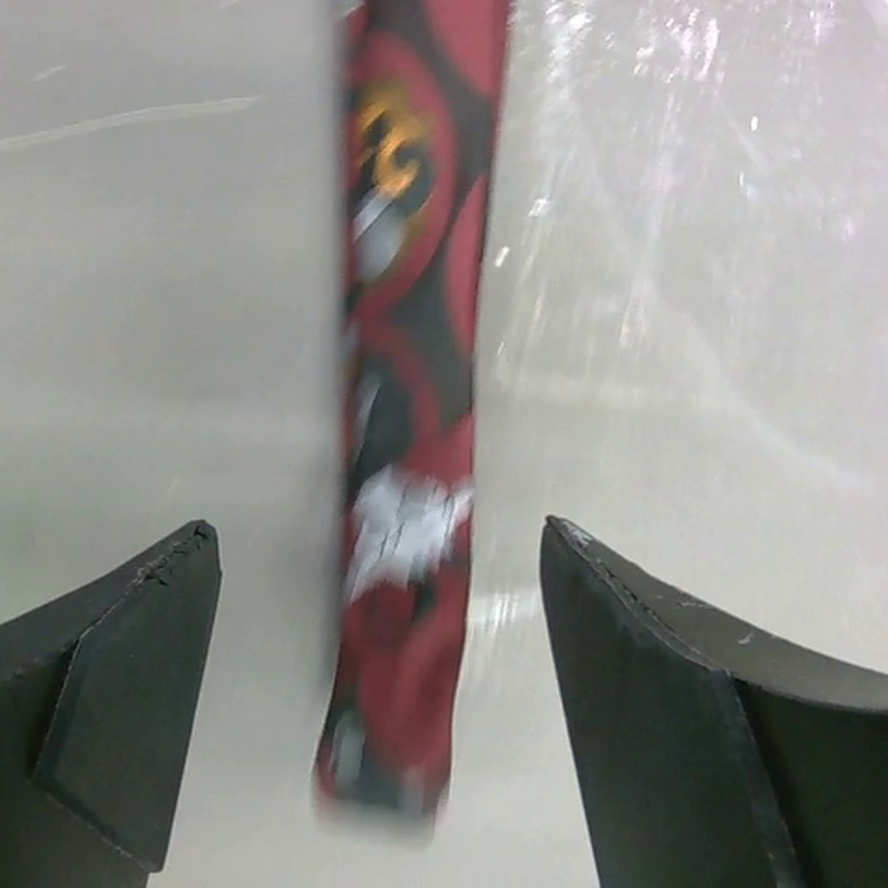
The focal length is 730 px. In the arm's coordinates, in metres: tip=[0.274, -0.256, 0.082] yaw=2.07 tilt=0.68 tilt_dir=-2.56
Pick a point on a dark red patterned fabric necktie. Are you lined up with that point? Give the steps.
Dark red patterned fabric necktie: pixel (426, 56)
Where the gripper would land if lowered vertically: (391, 479)
Error right in the picture ≈ 0.009 m
Error up in the picture ≈ 0.109 m
Picture right, in the arm's axes = (cos(yaw), sin(yaw)) = (cos(2.07), sin(2.07)) = (-0.479, 0.878)
Picture up, in the arm's axes = (-sin(yaw), cos(yaw)) = (-0.878, -0.479)
Move = error right · picture right + error up · picture up = 0.009 · (-0.479, 0.878) + 0.109 · (-0.878, -0.479) = (-0.100, -0.044) m
Goal = tip + move = (0.274, -0.256) + (-0.100, -0.044) = (0.174, -0.300) m
Length of the move = √((-0.100)² + (-0.044)²) = 0.109 m
Lined up (within 0.02 m)? 0.109 ≥ 0.02, so no
